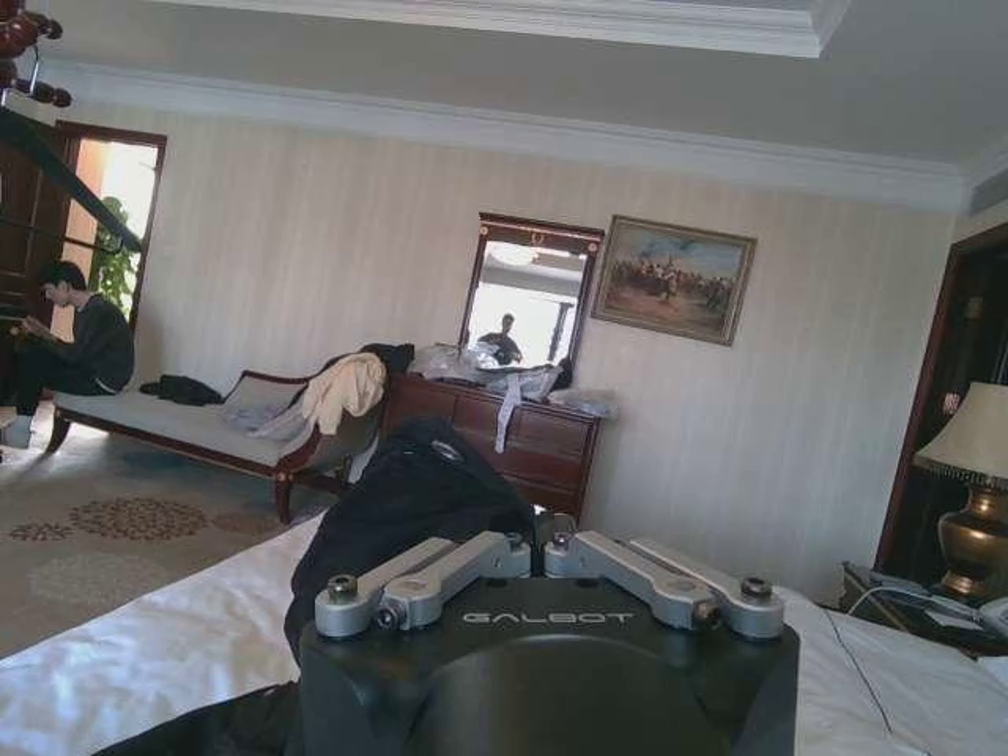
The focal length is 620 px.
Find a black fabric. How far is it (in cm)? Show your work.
Location: (180, 389)
Edges: (149, 383), (222, 398)
Size in the image = √((222 − 149)² + (398 − 383)²) = 75 px
Actual size ≈ 46.7 cm
Depth = focal length × actual size / size in the image = 620 × 46.7 / 75 = 386.1 cm
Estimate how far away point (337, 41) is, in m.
3.20
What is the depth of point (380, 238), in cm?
396.0
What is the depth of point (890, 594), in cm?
199.1
